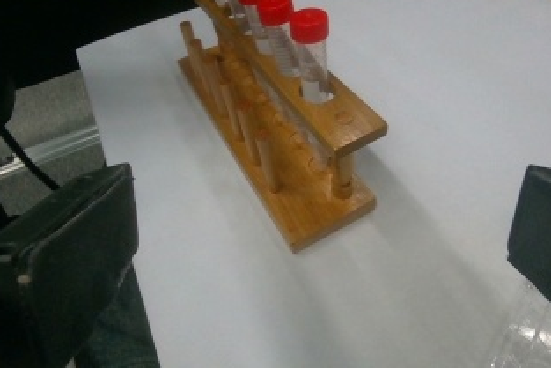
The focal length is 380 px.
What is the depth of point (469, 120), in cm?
32.0
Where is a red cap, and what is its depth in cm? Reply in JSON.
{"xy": [310, 27], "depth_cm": 19.7}
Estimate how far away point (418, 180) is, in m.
0.28
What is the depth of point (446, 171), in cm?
28.9
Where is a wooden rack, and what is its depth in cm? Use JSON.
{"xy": [315, 196], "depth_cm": 26.7}
